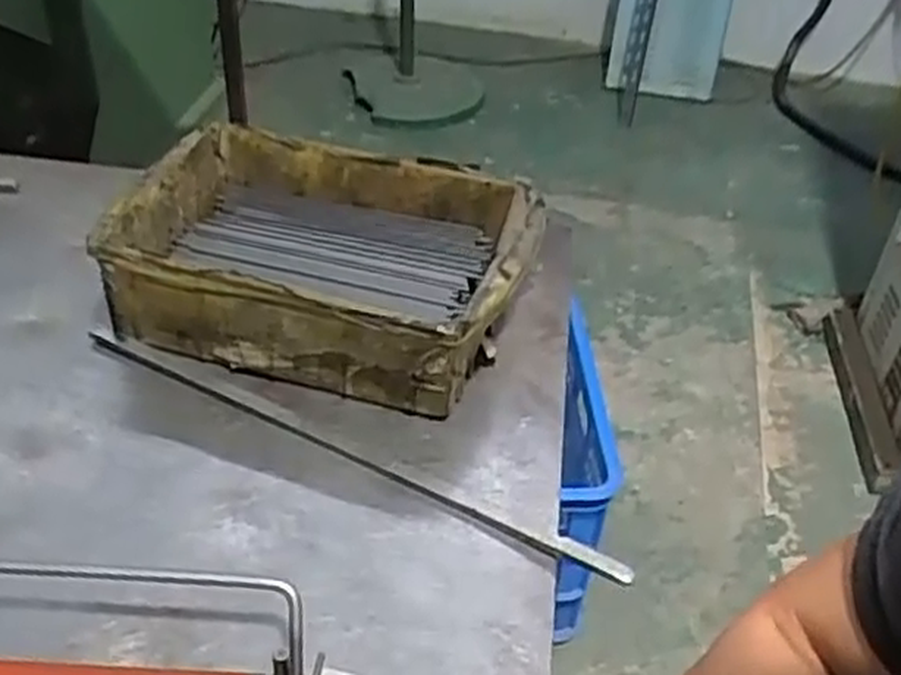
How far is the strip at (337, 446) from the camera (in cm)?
54.1
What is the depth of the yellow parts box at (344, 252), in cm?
62.7
